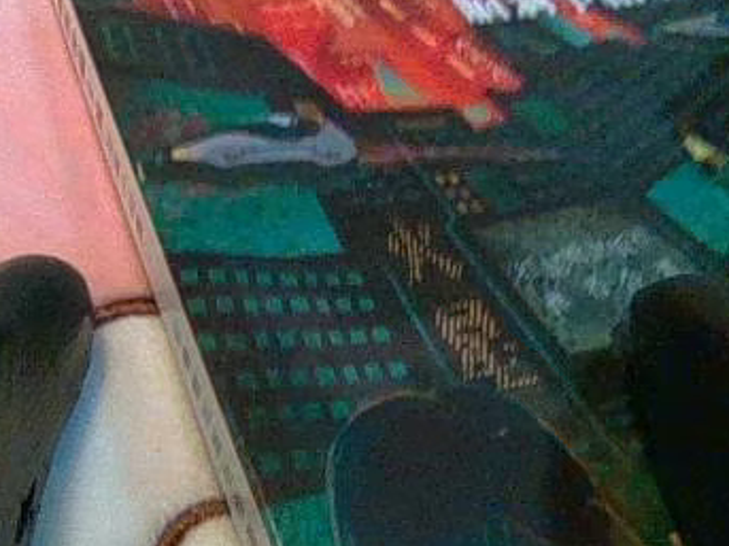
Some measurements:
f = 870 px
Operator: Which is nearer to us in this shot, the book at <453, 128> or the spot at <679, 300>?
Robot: the spot at <679, 300>
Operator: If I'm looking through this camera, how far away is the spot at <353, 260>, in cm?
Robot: 11 centimetres
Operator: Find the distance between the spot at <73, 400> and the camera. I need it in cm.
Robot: 10 centimetres
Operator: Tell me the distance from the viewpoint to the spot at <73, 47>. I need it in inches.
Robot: 6 inches
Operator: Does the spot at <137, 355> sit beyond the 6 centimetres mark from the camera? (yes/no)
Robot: yes
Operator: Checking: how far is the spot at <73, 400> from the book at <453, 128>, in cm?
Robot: 7 centimetres
